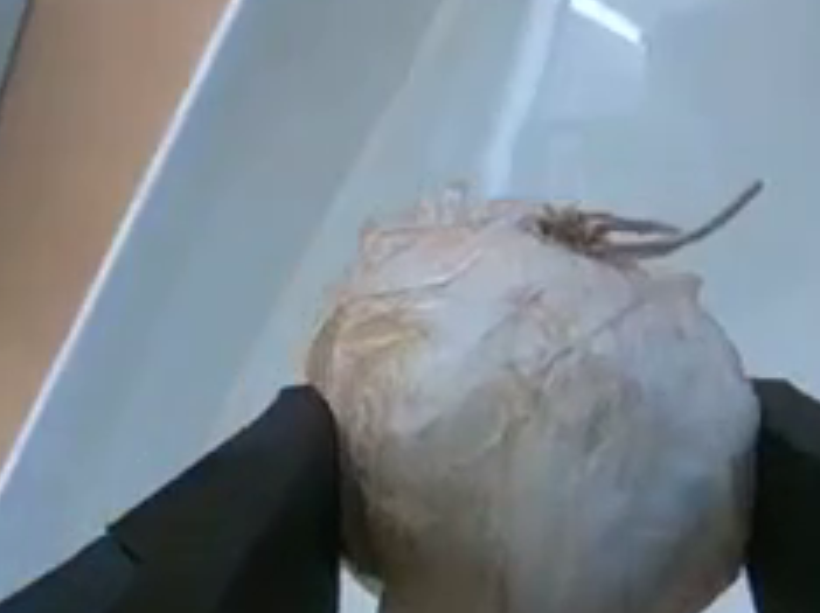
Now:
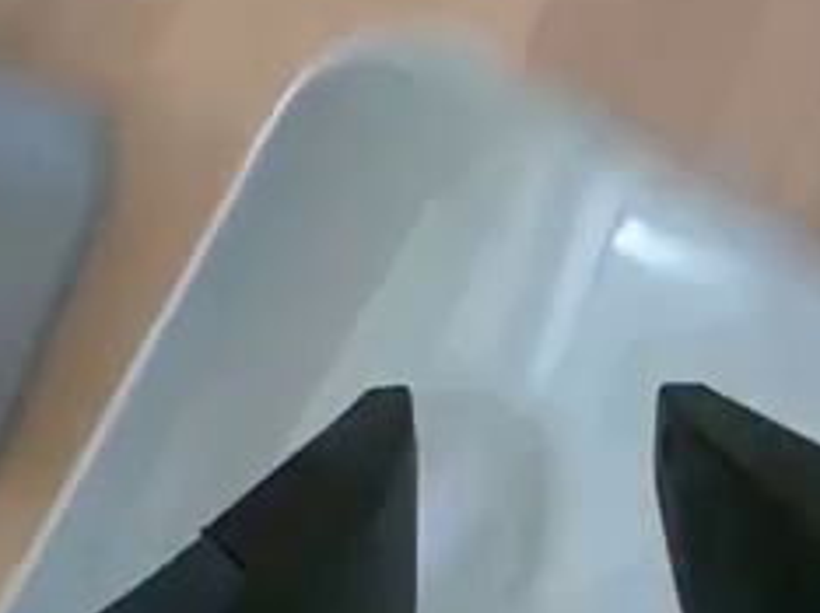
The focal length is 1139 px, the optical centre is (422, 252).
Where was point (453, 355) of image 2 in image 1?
[502, 156]
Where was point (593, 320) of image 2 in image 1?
[676, 105]
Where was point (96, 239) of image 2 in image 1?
[35, 38]
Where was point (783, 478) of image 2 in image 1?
on the gripper
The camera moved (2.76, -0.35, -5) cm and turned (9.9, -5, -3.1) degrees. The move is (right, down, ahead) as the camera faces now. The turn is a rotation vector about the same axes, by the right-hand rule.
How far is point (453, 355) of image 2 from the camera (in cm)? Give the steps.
Match in image 1: (502, 156)
Lens distortion: small
Without the rotation = (502, 156) rotated by (-9.9, 5, 3.1) degrees = (603, 361)
Disparity in x = 603 - 453 = 150 px
Pixels from centre = 603 - 422 = 181 px
Depth = (focal length * move right - pixels from centre * move ahead) / disparity = (1139 * 2.76 - 181 * (-5)) / 150 = (3143.64 - (-905)) / 150 = 4048.64 / 150 = 27.0 cm
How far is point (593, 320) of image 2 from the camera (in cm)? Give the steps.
Match in image 1: (676, 105)
Lens distortion: small
Without the rotation = (676, 105) rotated by (-9.9, 5, 3.1) degrees = (783, 318)
Disparity in x = 783 - 593 = 190 px
Pixels from centre = 783 - 422 = 361 px
Depth = (focal length * move right - pixels from centre * move ahead) / disparity = (1139 * 2.76 - 361 * (-5)) / 190 = (3143.64 - (-1805)) / 190 = 4948.64 / 190 = 26.0 cm
